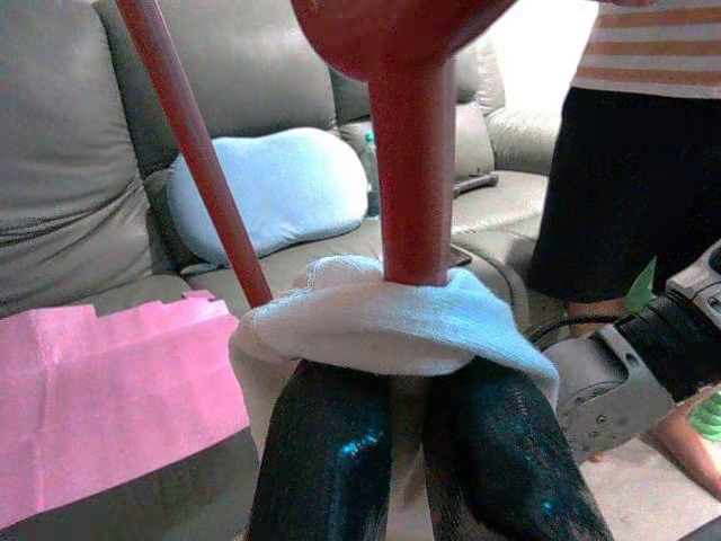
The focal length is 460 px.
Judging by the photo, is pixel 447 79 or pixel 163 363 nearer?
pixel 447 79

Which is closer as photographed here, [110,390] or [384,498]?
[384,498]

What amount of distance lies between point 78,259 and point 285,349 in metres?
1.006

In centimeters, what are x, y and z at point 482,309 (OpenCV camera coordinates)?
(1.7, 0.6, 6.7)

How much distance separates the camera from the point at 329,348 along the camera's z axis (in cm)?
6.5

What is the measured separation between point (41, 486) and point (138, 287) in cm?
48.6

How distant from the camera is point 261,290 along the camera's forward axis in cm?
17.3

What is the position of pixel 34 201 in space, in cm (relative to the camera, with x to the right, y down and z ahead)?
(-62.8, -13.1, 86.0)

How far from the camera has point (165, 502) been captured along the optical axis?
623 millimetres

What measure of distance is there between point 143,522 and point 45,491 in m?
0.156

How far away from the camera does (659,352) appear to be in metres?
0.254

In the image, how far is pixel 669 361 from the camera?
0.252 m

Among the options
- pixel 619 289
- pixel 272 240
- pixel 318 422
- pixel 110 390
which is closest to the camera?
pixel 318 422

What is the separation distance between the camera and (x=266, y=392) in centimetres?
8.5

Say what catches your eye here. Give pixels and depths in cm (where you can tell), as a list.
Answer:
- cloth (371, 309): 6.2 cm
- person (632, 169)

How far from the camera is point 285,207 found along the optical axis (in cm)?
105.5

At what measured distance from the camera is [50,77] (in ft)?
2.768

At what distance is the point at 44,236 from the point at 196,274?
28.9cm
